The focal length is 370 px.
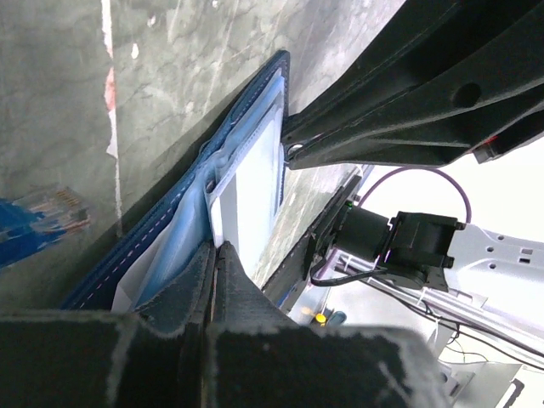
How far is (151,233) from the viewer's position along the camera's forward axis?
0.356 ft

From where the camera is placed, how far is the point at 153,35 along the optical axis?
0.305 ft

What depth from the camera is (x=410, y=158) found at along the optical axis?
0.188 m

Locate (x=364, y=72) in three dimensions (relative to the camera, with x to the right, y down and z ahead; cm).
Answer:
(3.8, -5.5, 15.7)

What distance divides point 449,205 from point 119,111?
0.713 meters

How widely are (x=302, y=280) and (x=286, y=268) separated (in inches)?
3.84

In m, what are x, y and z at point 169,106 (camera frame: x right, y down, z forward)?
(-0.031, -0.030, 0.110)

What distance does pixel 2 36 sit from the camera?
6.0 centimetres

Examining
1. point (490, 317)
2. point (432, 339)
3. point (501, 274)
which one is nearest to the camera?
point (501, 274)

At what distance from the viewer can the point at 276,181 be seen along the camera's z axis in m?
0.187

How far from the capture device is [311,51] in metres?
0.203

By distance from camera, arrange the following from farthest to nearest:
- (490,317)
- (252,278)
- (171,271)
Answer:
(490,317) > (252,278) > (171,271)

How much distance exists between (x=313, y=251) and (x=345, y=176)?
0.398 ft

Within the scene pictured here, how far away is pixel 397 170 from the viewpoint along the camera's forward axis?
2.208 ft

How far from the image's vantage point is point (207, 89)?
12.5 centimetres

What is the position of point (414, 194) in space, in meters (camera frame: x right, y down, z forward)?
(0.269, -0.018, 0.728)

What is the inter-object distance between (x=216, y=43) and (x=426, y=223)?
1.279 feet

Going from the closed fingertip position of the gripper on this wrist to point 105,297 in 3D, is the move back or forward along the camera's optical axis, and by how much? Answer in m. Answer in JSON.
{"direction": "back", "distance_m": 0.049}

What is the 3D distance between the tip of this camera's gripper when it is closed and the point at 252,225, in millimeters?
29

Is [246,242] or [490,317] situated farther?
[490,317]

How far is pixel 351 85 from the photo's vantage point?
16.1 cm

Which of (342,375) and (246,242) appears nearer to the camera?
(342,375)

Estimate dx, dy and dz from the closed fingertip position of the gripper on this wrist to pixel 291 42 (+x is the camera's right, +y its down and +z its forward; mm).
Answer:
(30, -95, 27)

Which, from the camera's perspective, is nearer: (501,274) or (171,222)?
(171,222)

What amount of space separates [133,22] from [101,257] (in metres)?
0.066

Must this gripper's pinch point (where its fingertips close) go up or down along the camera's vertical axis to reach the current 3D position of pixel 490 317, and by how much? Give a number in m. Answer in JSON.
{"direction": "down", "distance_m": 0.209}

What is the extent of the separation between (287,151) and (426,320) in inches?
38.55
